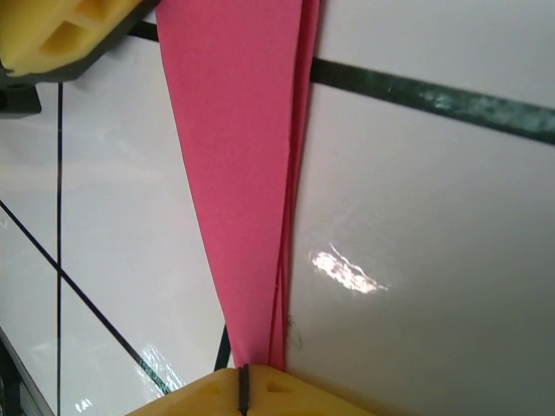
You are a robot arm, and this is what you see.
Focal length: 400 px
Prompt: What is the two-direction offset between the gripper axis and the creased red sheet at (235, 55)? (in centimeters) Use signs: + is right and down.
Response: (-0.2, -7.1)

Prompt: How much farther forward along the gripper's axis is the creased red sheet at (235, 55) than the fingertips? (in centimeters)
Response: 1.8

